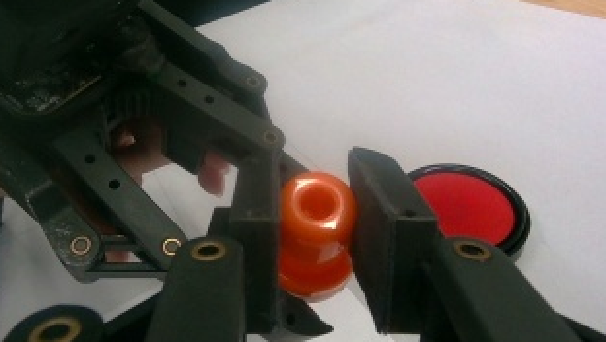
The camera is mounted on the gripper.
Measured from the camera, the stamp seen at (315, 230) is 3.5 in away.
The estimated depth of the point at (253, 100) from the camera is 5.6 in.
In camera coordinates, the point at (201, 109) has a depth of 5.0 in.
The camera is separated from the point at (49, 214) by 3.9 in.
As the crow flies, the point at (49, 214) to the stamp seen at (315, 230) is 2.6 in.
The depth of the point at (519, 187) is 9.4 in.
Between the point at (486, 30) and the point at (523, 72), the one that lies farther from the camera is the point at (486, 30).
